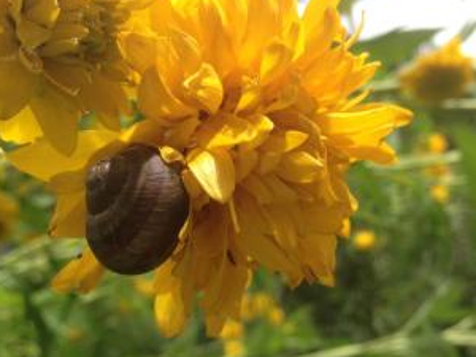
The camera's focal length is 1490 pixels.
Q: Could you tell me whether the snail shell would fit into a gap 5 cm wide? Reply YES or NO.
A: YES.
